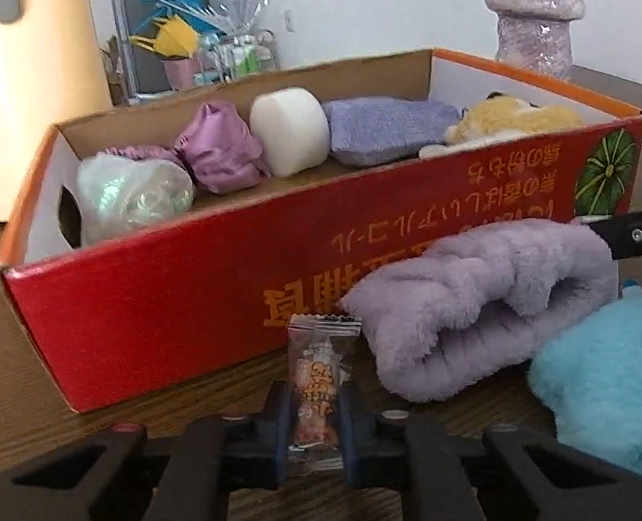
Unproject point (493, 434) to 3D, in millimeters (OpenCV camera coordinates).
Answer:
(34, 34, 90)

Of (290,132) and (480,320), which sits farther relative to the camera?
(290,132)

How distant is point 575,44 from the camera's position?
709mm

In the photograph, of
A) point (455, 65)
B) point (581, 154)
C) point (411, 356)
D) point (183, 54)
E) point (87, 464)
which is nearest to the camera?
point (87, 464)

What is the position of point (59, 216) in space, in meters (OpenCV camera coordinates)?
(-0.129, -0.023, 0.222)

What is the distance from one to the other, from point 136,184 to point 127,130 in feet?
0.394

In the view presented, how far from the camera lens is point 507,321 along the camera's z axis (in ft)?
0.553

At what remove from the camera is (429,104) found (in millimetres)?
383

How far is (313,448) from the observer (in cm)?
13.2

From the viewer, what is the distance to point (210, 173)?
313mm

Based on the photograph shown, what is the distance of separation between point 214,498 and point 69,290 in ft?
0.347

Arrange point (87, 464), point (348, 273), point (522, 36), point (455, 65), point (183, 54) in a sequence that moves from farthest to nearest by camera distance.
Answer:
point (183, 54), point (522, 36), point (455, 65), point (348, 273), point (87, 464)

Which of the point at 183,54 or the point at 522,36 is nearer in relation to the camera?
the point at 522,36

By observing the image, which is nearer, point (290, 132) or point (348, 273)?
point (348, 273)

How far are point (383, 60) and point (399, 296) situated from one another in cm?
29.4

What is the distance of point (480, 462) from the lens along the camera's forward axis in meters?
0.087

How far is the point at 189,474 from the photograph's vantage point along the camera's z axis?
75 mm

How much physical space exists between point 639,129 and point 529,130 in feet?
0.224

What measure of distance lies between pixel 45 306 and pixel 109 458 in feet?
0.291

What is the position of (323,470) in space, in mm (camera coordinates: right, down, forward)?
(1, 60, 134)

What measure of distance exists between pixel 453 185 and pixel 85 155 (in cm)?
26.2

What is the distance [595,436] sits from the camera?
0.125 metres

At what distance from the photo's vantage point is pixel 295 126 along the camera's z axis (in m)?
0.321
